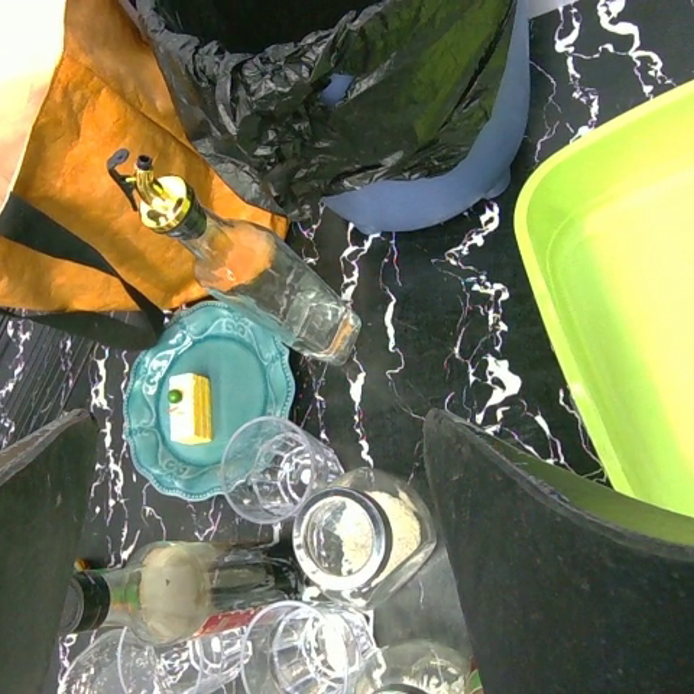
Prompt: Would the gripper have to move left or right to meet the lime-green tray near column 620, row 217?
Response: right

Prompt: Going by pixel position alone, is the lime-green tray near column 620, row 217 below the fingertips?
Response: no

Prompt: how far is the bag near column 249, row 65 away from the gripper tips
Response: 23.0 centimetres

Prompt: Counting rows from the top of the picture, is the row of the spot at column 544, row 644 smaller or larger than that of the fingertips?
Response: larger

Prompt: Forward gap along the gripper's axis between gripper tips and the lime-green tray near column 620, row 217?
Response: 29.0 centimetres

